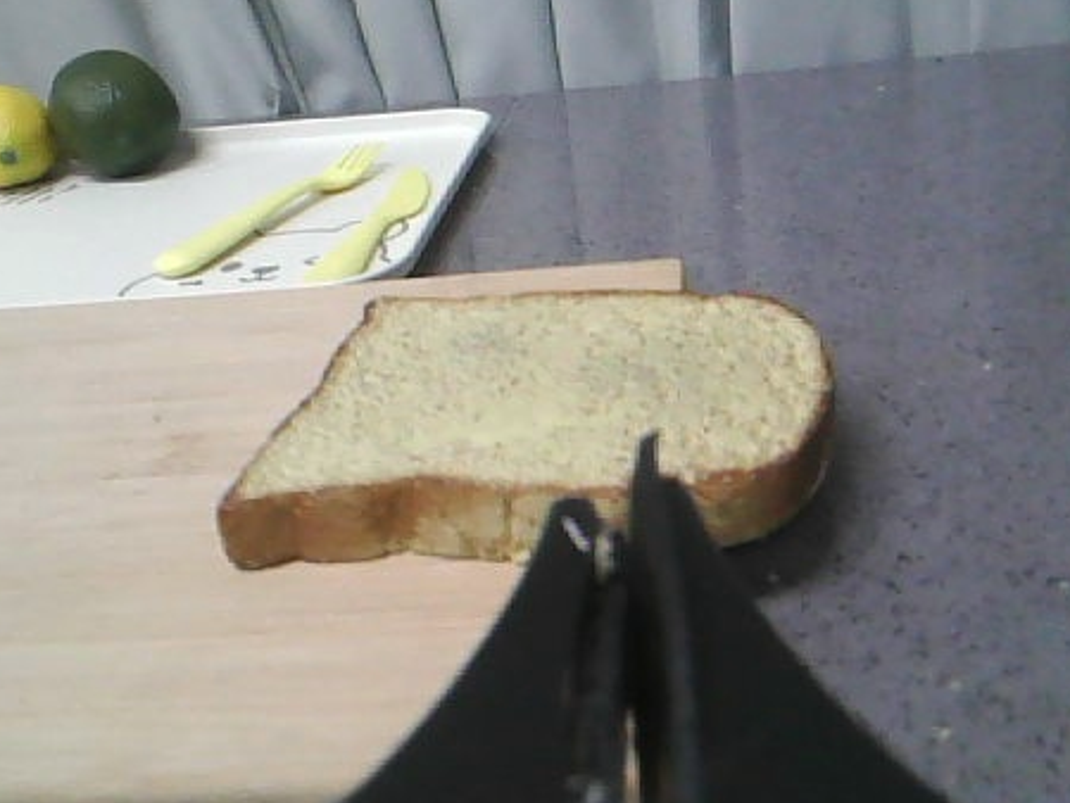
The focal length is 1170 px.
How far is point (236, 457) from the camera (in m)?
0.330
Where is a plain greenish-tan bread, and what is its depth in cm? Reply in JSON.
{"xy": [457, 414], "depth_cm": 30.0}
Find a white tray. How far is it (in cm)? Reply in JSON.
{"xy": [72, 236], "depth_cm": 57.6}
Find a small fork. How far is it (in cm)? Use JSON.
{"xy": [184, 260], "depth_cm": 50.7}
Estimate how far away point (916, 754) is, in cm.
22.6
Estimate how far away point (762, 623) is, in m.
0.087
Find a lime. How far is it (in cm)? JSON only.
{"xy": [115, 112], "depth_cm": 64.0}
